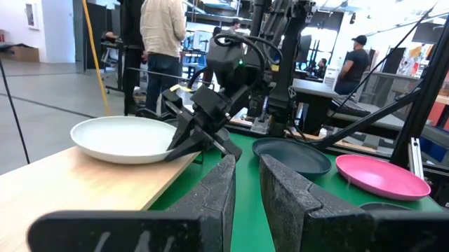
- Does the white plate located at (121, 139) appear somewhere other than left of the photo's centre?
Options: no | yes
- no
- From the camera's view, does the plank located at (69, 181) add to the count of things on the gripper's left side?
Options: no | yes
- yes
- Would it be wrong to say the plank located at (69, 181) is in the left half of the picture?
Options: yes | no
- no
